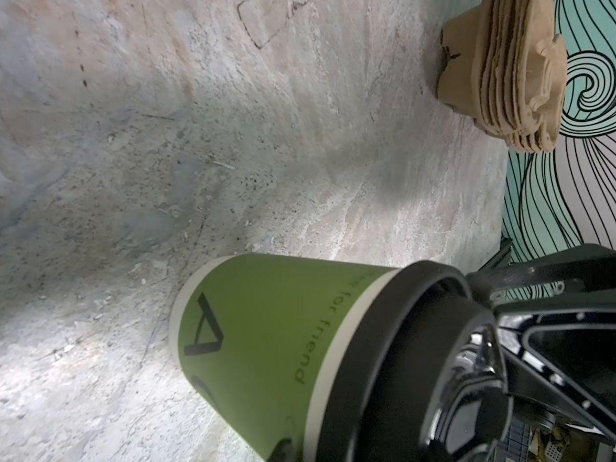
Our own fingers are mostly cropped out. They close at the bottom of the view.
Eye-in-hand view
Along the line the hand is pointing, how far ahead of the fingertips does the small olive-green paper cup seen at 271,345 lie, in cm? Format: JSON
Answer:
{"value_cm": 2.3}
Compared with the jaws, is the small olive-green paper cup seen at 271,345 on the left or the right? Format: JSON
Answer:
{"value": "left"}
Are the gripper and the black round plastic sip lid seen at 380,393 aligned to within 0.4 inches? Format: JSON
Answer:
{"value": false}
